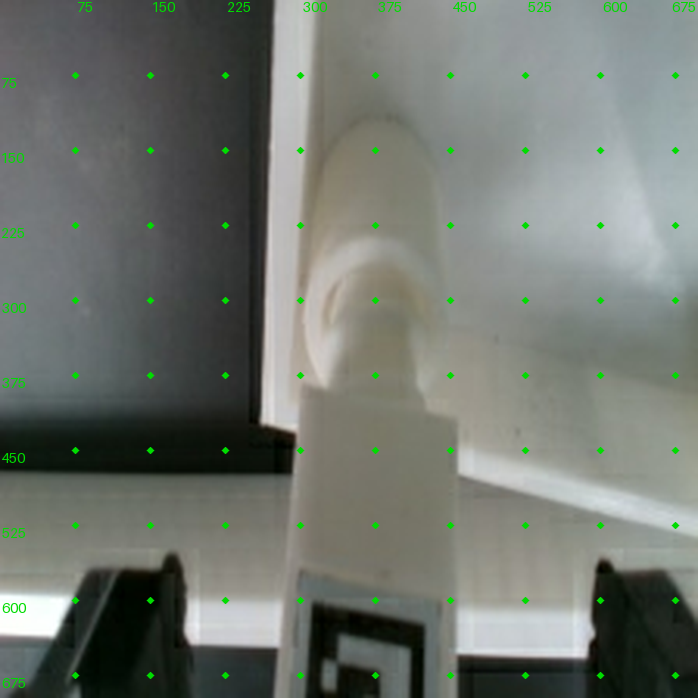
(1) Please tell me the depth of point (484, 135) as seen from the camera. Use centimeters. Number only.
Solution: 12.1
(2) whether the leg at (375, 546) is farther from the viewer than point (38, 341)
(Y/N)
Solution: N
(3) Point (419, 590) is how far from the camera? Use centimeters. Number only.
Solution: 8.5
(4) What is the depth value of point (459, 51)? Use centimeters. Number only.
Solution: 11.2
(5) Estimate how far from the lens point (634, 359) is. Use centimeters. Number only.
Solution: 14.6
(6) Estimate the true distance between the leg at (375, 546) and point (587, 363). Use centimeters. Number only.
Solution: 9.1
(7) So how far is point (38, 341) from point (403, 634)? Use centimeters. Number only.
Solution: 14.3
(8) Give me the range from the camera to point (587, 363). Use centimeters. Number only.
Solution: 14.7
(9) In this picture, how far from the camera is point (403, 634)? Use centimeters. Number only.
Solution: 8.4
